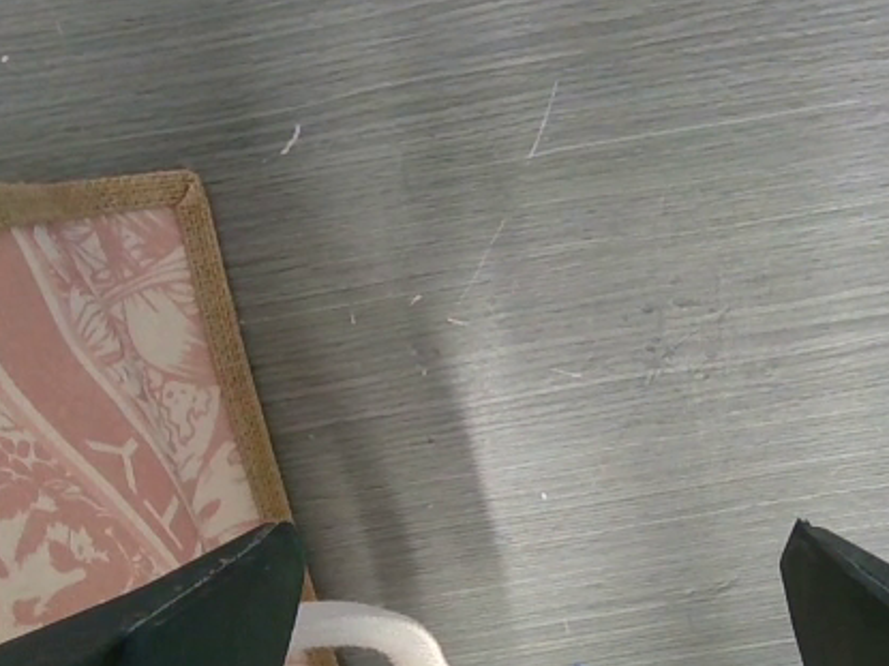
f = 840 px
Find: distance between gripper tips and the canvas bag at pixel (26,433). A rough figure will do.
~5 in
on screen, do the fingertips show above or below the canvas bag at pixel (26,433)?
below
